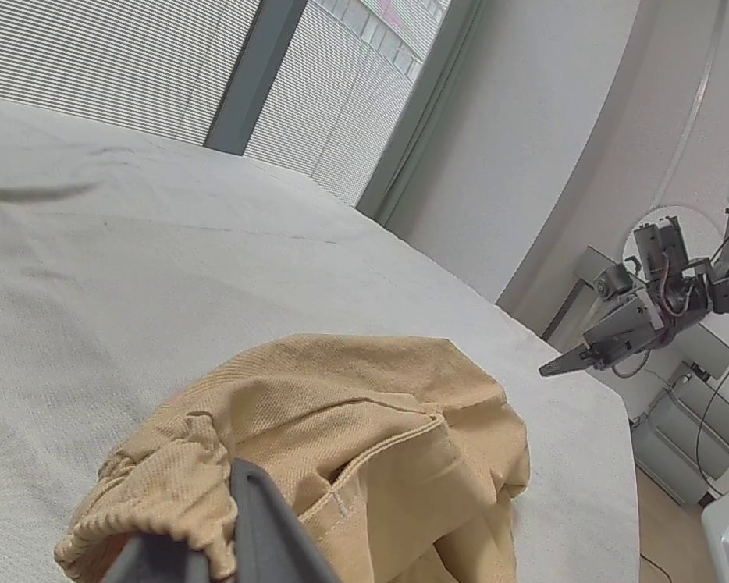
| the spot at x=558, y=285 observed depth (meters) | 2.388 |
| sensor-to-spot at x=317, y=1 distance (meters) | 1.333 |
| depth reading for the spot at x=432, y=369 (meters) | 0.367 |
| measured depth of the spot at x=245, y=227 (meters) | 0.691 |
